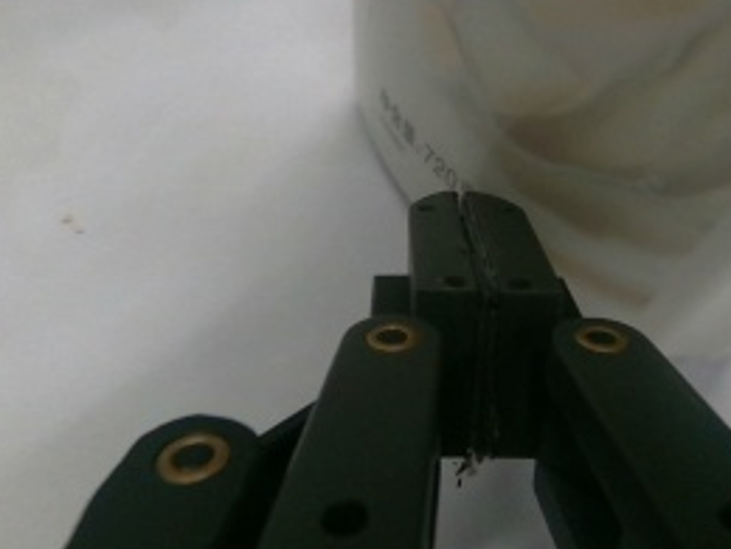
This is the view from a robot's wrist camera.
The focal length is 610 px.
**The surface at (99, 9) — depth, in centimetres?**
16.1 cm

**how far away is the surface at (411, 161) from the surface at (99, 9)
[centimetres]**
9.9 cm

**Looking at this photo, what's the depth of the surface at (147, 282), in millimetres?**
128 mm

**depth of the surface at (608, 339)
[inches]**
2.9 in

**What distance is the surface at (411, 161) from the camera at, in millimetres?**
120 mm

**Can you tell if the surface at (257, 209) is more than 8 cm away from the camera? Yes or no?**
yes

